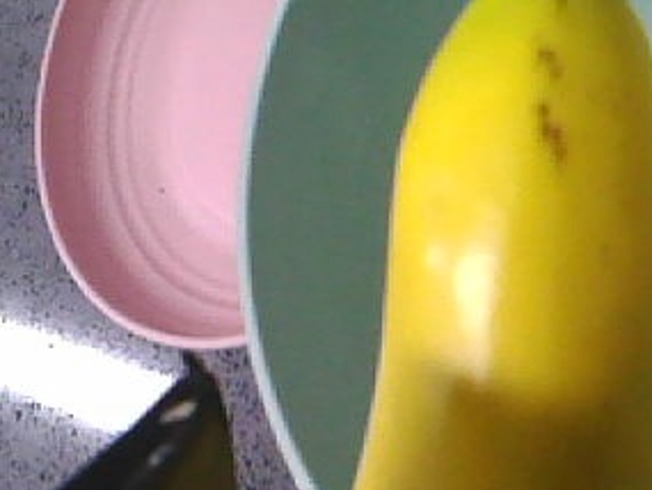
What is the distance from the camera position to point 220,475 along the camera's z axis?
0.11 meters

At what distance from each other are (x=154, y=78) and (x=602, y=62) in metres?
0.33

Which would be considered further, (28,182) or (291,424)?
(28,182)

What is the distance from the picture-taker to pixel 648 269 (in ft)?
0.35

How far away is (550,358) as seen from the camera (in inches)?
4.05

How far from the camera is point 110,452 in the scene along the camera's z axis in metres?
0.10

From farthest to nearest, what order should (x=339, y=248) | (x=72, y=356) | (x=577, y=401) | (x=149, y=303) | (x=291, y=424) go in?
(x=72, y=356), (x=149, y=303), (x=339, y=248), (x=291, y=424), (x=577, y=401)

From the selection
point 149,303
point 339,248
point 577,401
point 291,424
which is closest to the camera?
point 577,401

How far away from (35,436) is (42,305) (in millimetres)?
47

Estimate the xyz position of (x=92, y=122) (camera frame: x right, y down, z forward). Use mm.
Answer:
(-84, -45, 423)

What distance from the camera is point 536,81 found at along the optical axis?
0.11 metres

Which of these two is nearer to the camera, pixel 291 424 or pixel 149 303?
pixel 291 424

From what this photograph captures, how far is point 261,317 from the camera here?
236mm

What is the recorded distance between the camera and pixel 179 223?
15.48 inches

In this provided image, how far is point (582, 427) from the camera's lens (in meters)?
0.10

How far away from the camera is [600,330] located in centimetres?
10.4

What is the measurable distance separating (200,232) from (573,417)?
0.955 feet

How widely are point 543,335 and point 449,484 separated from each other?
1.6 centimetres

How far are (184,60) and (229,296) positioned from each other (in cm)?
10.0

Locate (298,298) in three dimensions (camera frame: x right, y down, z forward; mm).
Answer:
(-6, 11, 243)

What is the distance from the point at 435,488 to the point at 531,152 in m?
0.03

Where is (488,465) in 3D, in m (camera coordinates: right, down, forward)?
(0.015, 0.020, 0.104)

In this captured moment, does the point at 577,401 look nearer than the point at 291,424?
Yes
